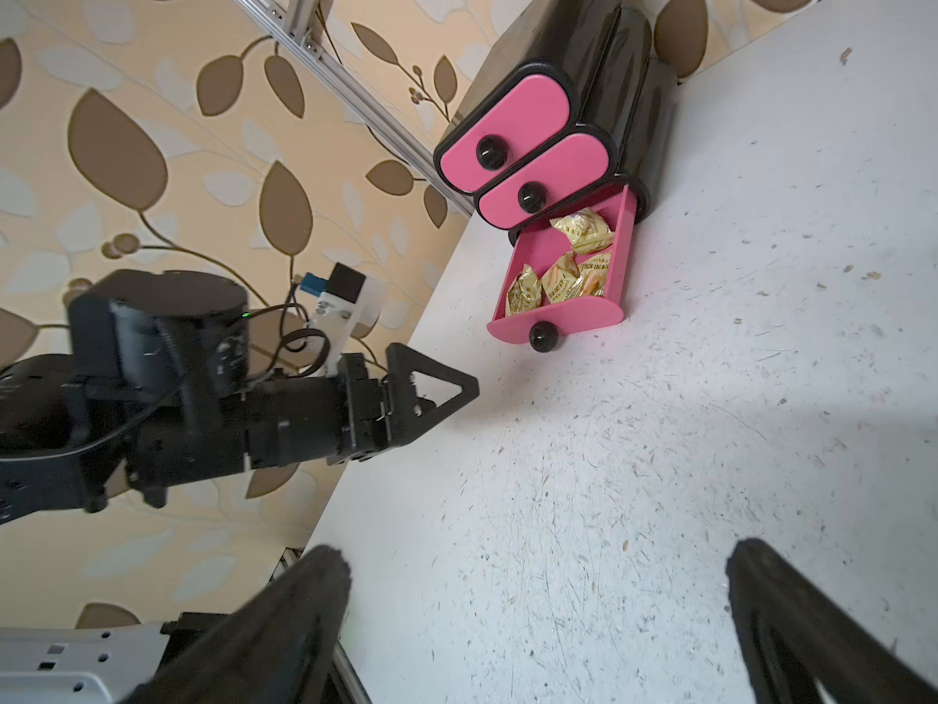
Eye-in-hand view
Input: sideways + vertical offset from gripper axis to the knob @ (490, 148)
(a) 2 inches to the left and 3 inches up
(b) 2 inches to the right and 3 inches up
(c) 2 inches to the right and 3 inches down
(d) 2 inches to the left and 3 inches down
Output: a
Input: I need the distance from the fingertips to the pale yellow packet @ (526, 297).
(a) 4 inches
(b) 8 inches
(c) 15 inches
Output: c
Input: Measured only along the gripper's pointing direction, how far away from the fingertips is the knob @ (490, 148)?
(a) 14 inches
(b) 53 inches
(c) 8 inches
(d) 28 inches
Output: a
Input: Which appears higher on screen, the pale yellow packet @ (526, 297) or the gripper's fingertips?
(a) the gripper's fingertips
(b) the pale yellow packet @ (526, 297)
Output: b
